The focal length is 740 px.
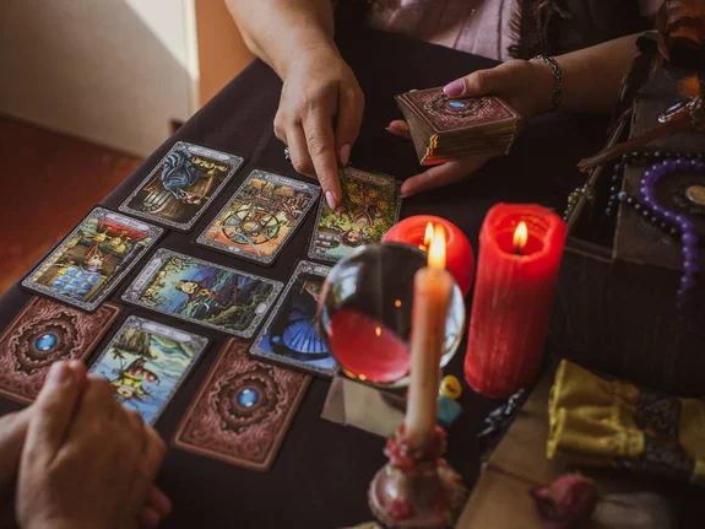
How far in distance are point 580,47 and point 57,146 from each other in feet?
6.49

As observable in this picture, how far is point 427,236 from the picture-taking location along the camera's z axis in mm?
866

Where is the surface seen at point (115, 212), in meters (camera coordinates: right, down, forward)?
(-0.33, -0.07, 1.03)

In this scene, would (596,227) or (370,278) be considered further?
(596,227)

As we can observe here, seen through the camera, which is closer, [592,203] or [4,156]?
[592,203]

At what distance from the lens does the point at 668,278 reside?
0.74 m

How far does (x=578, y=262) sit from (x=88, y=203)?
199 centimetres

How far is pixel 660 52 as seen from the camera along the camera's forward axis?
1050 millimetres

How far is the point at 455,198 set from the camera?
1092 mm

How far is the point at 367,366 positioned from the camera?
0.75m

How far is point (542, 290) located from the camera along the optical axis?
0.74m

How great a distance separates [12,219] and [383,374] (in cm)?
196

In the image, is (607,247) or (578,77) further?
(578,77)

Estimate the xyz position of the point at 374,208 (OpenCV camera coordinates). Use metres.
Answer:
(0.03, -0.08, 1.07)

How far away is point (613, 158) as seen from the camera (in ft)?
3.01

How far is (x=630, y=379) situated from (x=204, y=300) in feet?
1.70

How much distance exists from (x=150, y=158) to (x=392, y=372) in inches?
23.5

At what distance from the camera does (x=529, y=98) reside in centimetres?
118

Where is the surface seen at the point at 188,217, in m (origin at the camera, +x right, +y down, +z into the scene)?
(-0.23, -0.07, 1.03)

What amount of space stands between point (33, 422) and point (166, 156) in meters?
0.56

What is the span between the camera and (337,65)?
1.21 meters

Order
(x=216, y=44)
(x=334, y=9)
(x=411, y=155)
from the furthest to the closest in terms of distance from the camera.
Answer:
(x=216, y=44), (x=334, y=9), (x=411, y=155)

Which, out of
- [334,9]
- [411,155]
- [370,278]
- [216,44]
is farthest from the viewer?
[216,44]
